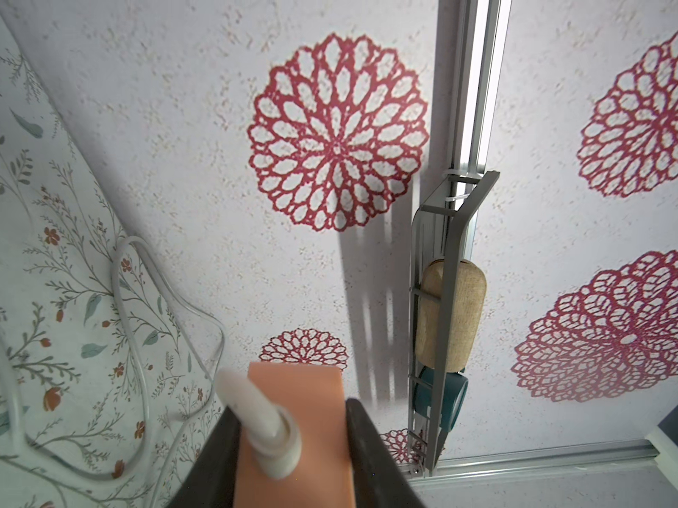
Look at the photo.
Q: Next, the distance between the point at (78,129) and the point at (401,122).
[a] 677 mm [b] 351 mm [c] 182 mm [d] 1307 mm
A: b
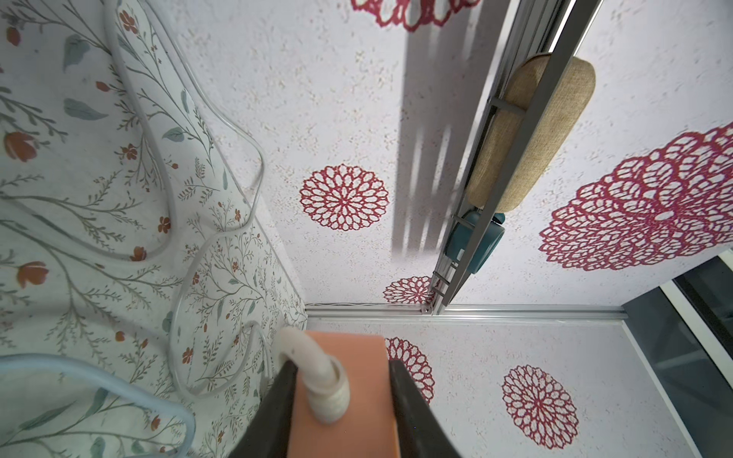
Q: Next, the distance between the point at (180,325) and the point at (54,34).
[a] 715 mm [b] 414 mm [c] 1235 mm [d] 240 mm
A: d
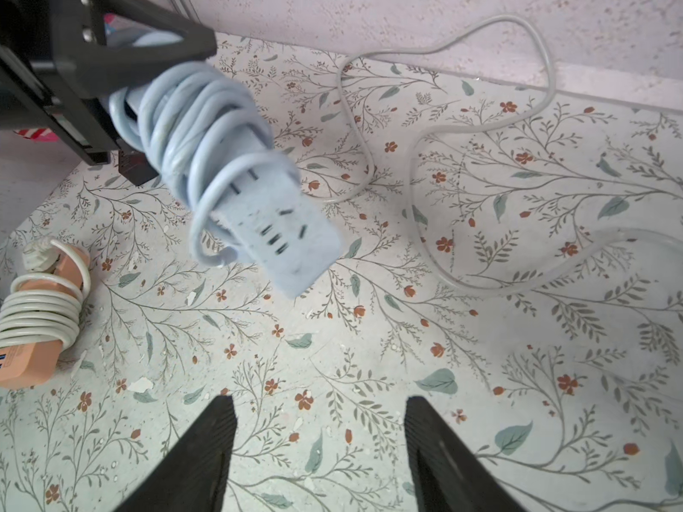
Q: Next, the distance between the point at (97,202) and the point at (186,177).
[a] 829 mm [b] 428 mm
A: b
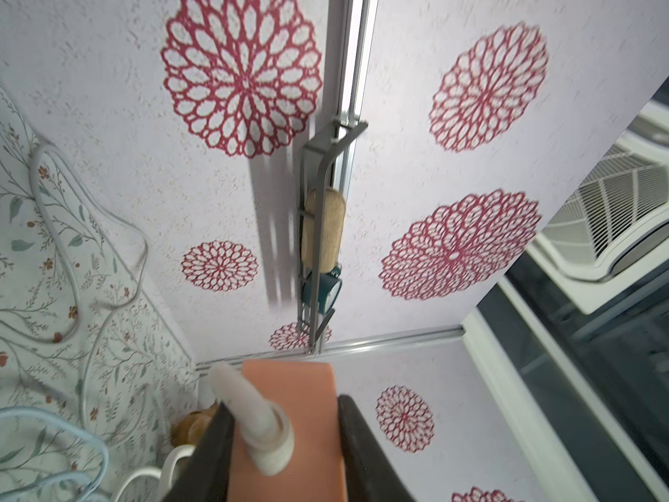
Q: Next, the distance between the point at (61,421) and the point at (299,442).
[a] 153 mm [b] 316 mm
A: b
